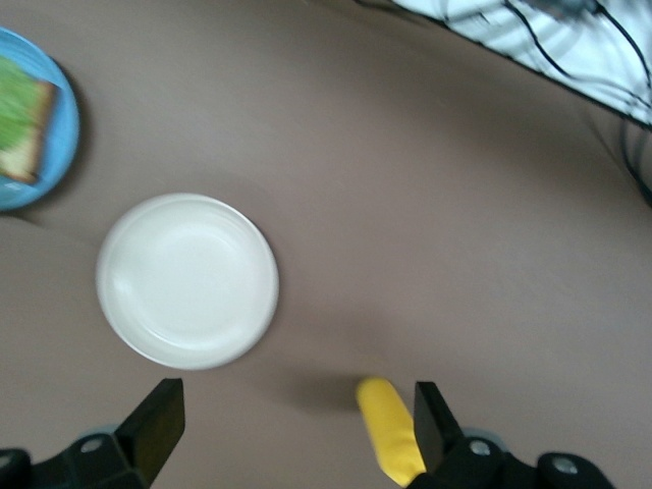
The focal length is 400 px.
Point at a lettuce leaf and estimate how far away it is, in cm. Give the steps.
Position in the image: (18, 92)
Edge pixels: (18, 66), (18, 143)
Span in pixels = 143 − 66 = 77 px
Real span ≈ 8.1 cm
Depth = focal length × real span ÷ span in pixels = 400 × 8.1 ÷ 77 = 42.1 cm
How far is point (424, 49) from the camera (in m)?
0.47
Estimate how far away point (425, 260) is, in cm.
48.4
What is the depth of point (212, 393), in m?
0.48
